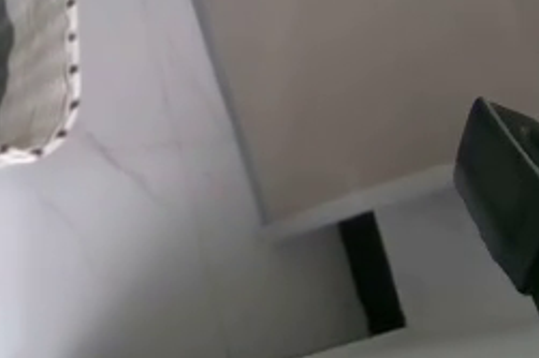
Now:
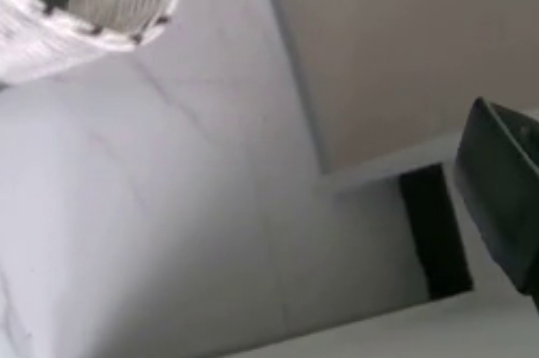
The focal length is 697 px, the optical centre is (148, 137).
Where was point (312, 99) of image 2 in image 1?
[252, 156]
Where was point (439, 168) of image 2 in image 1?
[371, 215]
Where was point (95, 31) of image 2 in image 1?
[1, 150]
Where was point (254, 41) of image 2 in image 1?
[197, 106]
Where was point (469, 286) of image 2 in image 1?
[402, 323]
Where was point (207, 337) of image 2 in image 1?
out of view
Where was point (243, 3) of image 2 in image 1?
[187, 71]
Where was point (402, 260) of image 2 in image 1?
[342, 300]
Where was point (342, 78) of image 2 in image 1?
[277, 137]
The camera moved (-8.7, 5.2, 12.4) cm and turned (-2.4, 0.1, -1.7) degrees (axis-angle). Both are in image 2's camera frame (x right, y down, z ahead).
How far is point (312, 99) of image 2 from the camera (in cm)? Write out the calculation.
In image 1: (252, 156)
Lens distortion: small
With the camera's turn undone = (252, 156) rotated by (2.4, -0.1, 1.7) degrees = (251, 130)
Shift in x = 251 − 312 = -61 px
Pixels from centre = 251 − 148 = 103 px
Depth = (focal length × move right − pixels from centre × move ahead) / shift = (697 × (-8.7) − 103 × 12.4) / (-61) = (-6063.9 − 1277.2) / (-61) = -7341.1 / (-61) = 120.3 cm
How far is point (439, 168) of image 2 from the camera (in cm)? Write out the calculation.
In image 1: (371, 215)
Lens distortion: small
With the camera's turn undone = (371, 215) rotated by (2.4, -0.1, 1.7) degrees = (367, 192)
Shift in x = 367 − 439 = -72 px
Pixels from centre = 367 − 148 = 219 px
Depth = (focal length × move right − pixels from centre × move ahead) / shift = (697 × (-8.7) − 219 × 12.4) / (-72) = (-6063.9 − 2715.6) / (-72) = -8779.5 / (-72) = 121.9 cm
